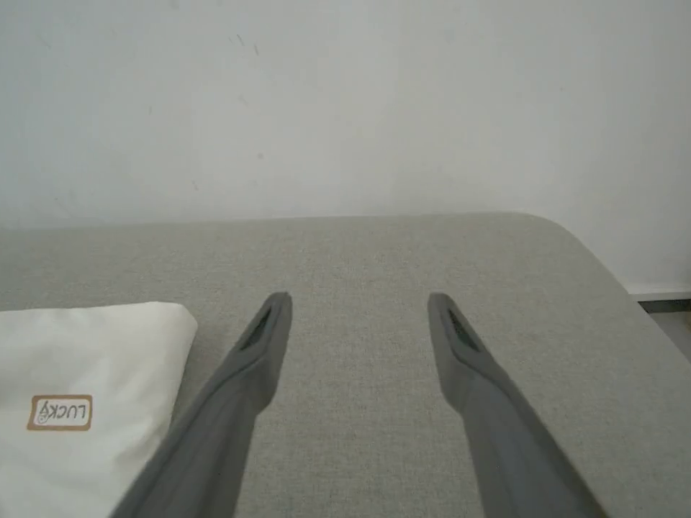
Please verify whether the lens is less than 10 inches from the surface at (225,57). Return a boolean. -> false
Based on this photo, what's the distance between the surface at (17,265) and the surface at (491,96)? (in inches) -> 26.6 inches
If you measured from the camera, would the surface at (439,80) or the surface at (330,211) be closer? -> the surface at (439,80)
